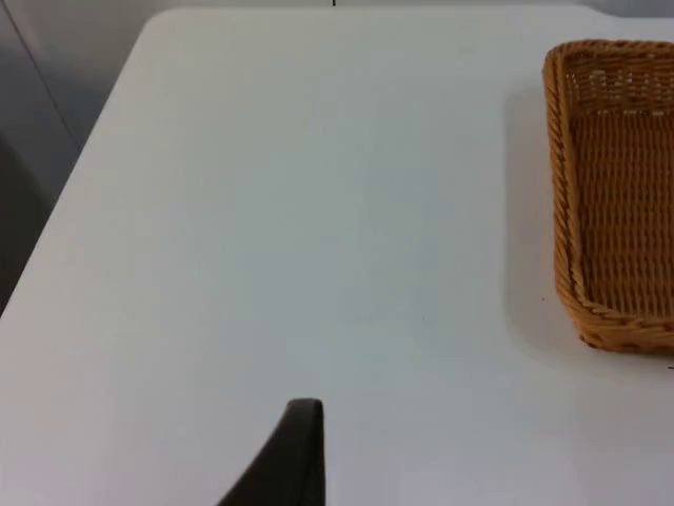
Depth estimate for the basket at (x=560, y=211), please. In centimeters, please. About 44.1 cm from the camera.
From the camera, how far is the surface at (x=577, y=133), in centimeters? I'd say 56.0 cm.
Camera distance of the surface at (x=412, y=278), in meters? The camera is 0.492 m from the surface at (x=412, y=278).
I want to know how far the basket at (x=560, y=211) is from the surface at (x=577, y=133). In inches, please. Best guess: 6.0 in.
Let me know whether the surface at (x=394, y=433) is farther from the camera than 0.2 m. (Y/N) Y
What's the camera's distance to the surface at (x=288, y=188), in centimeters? I'd estimate 56.2 cm.
